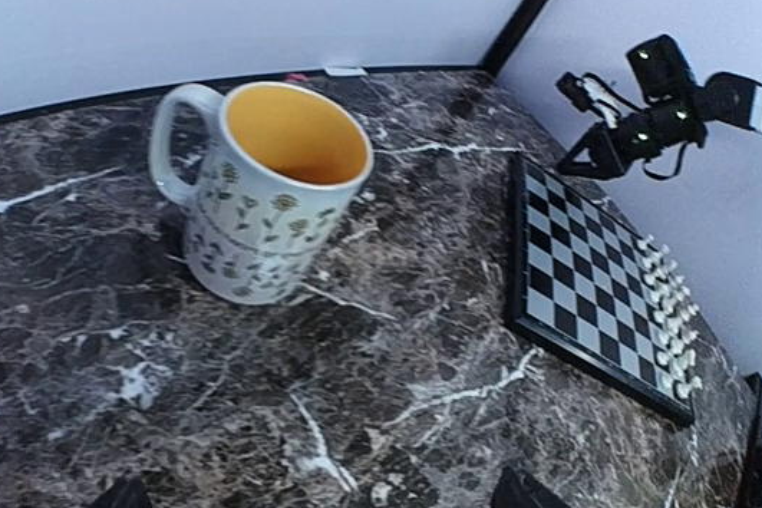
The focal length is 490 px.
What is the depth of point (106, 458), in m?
0.23
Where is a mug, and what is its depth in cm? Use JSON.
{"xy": [248, 182], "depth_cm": 24.0}
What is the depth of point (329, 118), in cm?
29.3
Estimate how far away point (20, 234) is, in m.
0.29
